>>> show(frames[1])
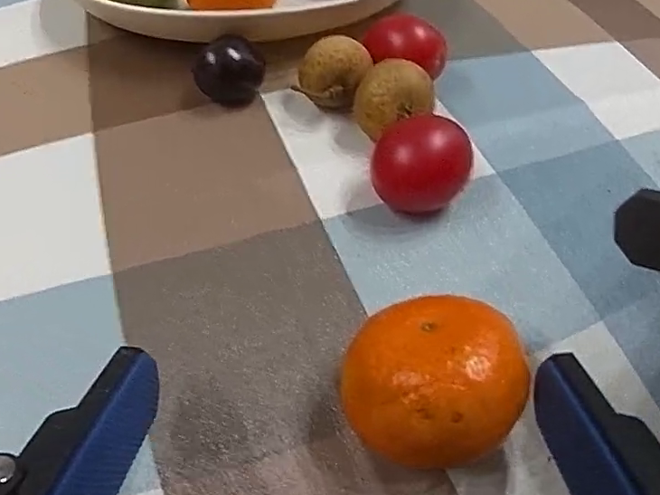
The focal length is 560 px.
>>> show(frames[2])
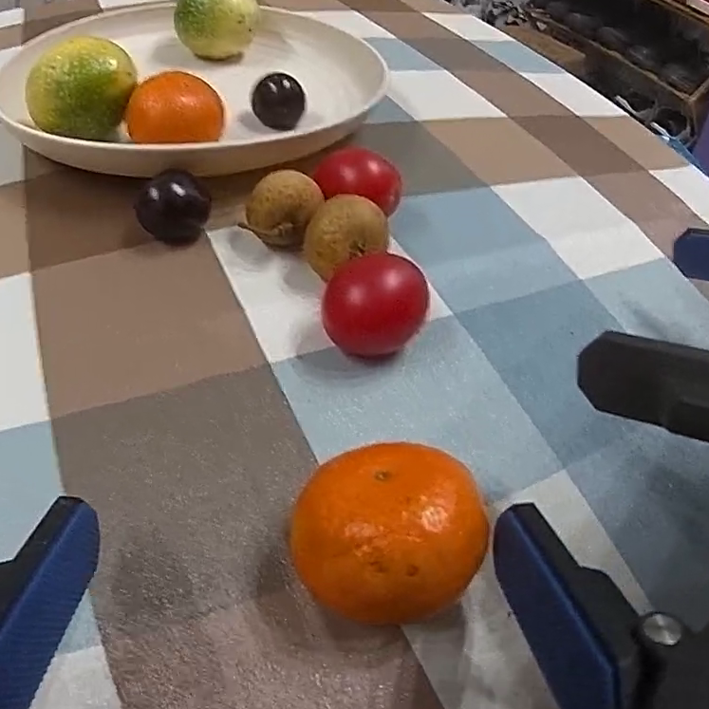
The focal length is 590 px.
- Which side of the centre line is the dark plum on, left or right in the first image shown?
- left
